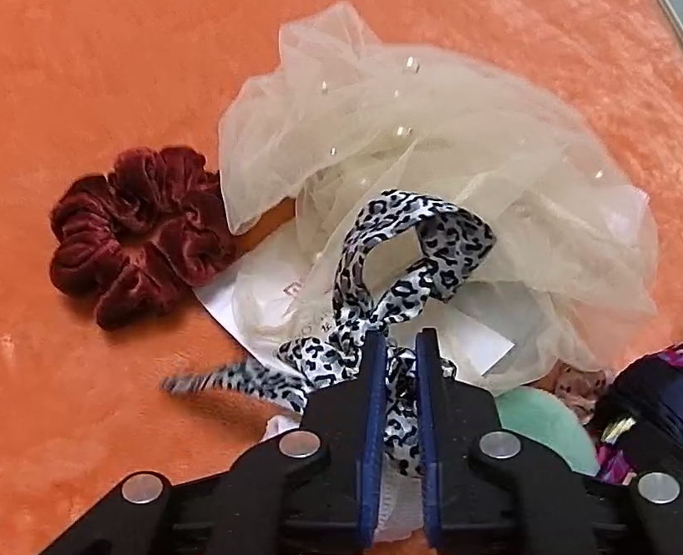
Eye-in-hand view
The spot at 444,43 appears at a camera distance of twelve inches.
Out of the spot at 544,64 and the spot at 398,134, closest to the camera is the spot at 398,134.
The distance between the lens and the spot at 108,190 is eight inches.
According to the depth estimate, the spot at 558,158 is six inches from the camera.
